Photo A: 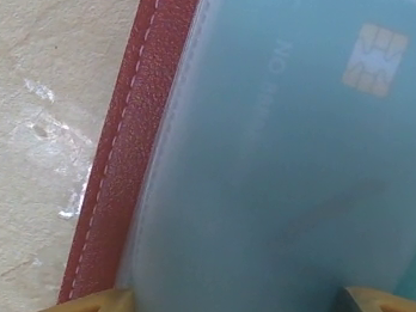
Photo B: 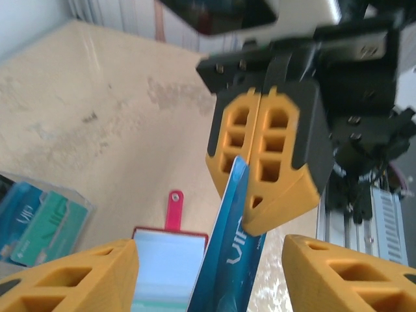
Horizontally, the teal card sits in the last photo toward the left.
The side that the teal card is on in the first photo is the right.
